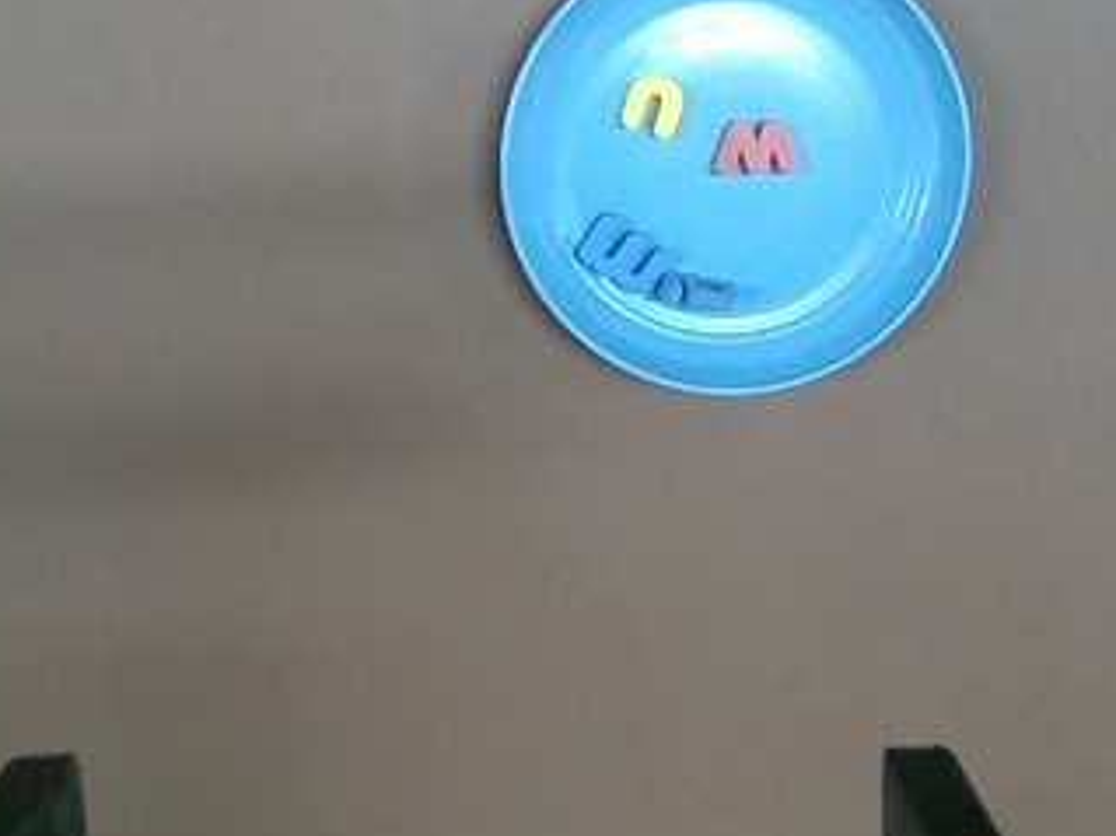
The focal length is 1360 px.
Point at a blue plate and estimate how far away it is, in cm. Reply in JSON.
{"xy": [736, 141], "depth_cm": 58.3}
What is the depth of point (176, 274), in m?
0.592
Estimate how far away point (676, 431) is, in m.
0.613
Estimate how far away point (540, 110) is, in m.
0.569
